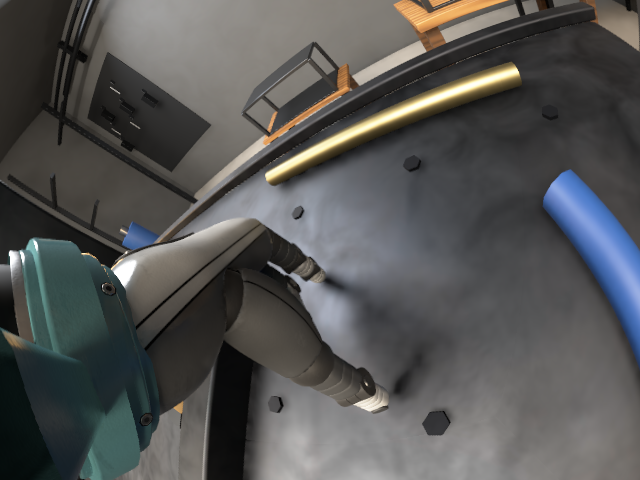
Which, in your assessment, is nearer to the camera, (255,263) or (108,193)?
(255,263)

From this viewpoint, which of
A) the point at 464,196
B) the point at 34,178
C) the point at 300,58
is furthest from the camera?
the point at 34,178

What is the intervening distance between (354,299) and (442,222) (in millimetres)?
84

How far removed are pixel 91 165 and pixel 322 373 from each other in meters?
4.49

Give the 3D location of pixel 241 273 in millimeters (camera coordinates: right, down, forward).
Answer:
(-27, 12, 87)

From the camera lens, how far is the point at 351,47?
203.7 centimetres

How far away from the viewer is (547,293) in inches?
3.97

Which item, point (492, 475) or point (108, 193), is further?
point (108, 193)

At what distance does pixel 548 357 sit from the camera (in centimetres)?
8.7

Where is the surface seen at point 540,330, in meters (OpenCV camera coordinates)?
(0.116, 0.047, 0.096)

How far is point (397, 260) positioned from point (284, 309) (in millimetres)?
112

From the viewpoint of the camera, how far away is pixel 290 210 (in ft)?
0.96

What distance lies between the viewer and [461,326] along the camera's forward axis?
0.421 feet

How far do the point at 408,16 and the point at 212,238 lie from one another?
1.25 metres

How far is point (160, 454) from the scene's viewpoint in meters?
0.26

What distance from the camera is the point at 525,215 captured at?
0.12 meters

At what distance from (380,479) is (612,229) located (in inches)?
7.31

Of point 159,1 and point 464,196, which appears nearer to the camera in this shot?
point 464,196

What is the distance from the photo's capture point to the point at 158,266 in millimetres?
61

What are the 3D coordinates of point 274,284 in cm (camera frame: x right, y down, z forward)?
(-1.6, 1.6, 9.1)

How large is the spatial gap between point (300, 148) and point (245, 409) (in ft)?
1.06

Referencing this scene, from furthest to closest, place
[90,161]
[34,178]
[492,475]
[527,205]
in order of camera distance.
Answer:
[90,161] > [34,178] > [527,205] > [492,475]

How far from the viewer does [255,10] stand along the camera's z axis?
1.70 metres
